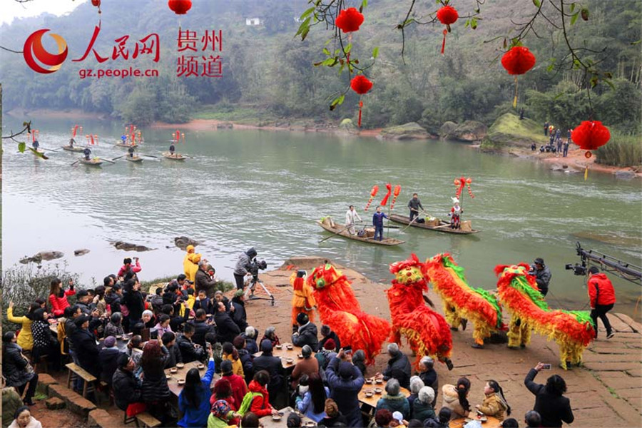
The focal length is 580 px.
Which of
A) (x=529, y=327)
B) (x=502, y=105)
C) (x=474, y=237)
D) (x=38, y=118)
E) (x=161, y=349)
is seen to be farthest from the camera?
(x=38, y=118)

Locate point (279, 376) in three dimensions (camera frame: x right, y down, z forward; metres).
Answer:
(-0.47, 1.84, 6.55)

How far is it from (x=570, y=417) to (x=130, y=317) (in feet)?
19.1

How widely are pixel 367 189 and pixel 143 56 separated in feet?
195

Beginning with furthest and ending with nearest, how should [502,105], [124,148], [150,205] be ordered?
[502,105] > [124,148] > [150,205]

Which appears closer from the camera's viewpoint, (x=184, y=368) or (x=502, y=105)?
(x=184, y=368)

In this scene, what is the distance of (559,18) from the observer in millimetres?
51531

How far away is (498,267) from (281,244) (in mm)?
9950

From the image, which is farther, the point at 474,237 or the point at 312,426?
the point at 474,237

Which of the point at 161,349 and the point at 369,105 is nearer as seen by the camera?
the point at 161,349

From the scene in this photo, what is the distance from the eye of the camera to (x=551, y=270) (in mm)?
15734

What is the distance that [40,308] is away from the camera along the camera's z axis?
23.6 ft

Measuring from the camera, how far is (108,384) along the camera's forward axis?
661cm

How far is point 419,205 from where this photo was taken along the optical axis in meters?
19.9

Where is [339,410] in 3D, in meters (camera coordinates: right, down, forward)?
(0.18, 1.92, 5.65)

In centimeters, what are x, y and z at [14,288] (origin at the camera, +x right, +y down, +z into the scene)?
(-574, 140, 1082)

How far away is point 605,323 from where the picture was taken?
9500mm

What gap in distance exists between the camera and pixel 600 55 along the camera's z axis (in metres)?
39.8

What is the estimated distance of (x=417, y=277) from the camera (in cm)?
845

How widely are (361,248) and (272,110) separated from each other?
5236cm

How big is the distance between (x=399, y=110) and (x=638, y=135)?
2514 cm

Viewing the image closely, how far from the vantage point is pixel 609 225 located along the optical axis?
21.3 metres

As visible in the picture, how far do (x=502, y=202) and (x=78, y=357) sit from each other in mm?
21339
